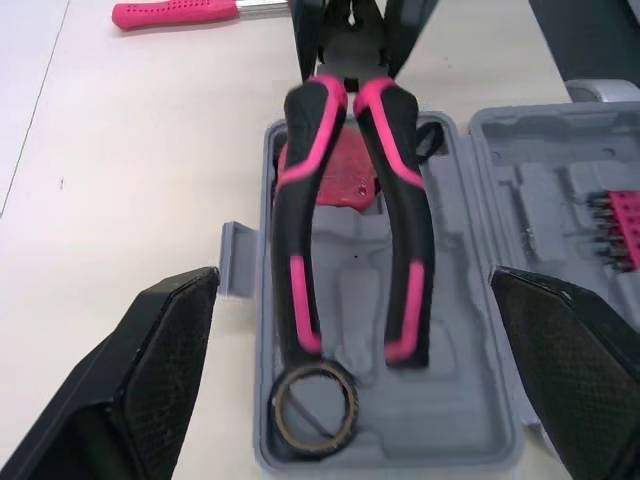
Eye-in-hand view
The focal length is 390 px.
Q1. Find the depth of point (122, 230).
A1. 24.3 centimeters

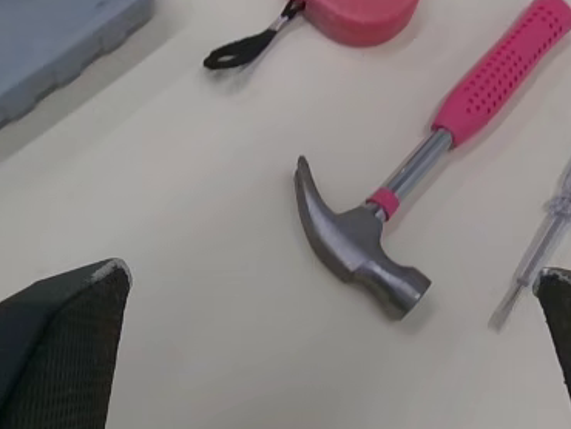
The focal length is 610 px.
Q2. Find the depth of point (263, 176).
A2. 24.9 centimeters

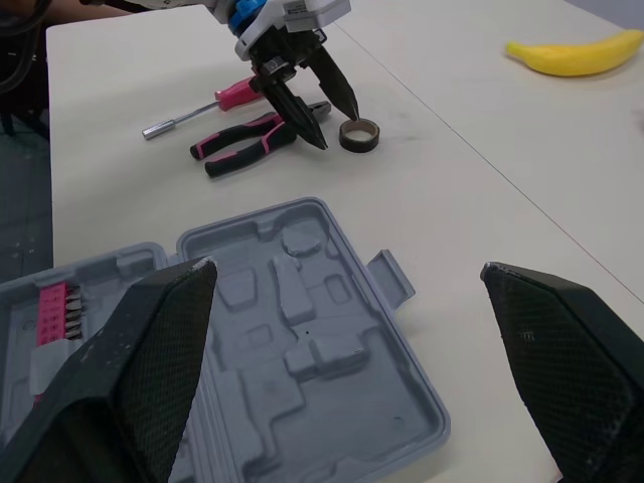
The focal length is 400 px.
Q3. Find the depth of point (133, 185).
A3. 35.1 centimeters

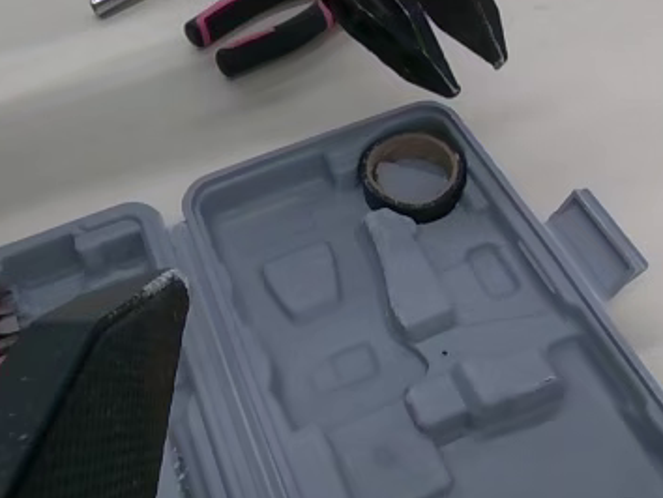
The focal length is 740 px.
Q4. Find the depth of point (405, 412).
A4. 23.9 centimeters

